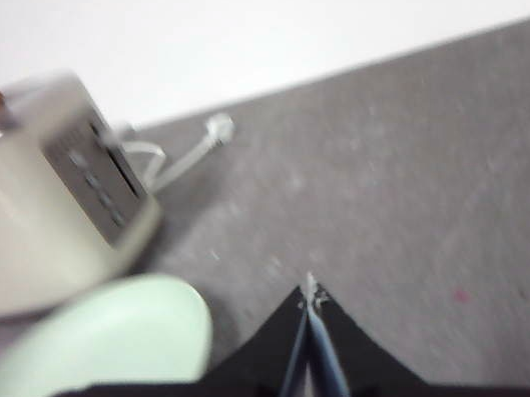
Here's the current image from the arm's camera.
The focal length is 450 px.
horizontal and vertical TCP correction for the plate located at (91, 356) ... 17.7 cm left, 17.3 cm down
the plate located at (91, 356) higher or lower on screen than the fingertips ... lower
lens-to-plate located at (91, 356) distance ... 36.9 cm
